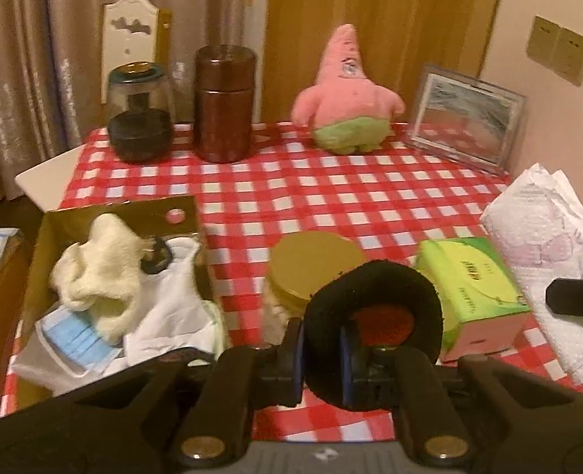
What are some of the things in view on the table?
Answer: A pink plush toy, a picture frame, a box of items, jars and a green-and-yellow carton
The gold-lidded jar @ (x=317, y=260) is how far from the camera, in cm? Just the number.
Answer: 37.2
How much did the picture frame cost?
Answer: The photo can't tell us what the frame cost.
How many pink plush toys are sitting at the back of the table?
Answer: One
